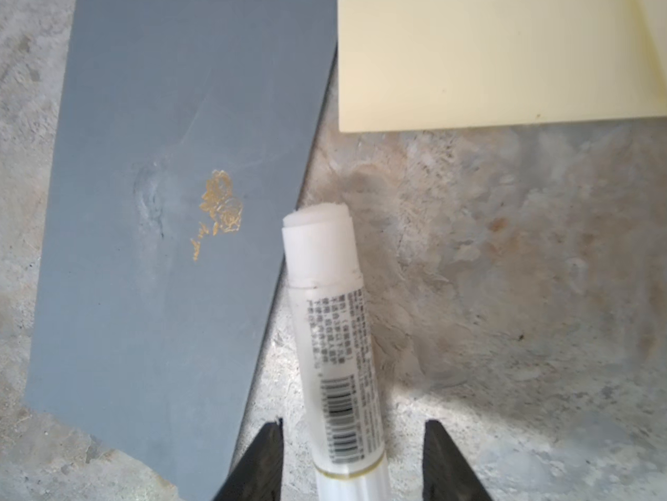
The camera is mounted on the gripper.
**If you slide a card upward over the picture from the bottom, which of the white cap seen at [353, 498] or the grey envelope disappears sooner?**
The white cap.

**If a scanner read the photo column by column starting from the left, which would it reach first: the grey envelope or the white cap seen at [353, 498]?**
The grey envelope.

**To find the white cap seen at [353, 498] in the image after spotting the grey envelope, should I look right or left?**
Right.

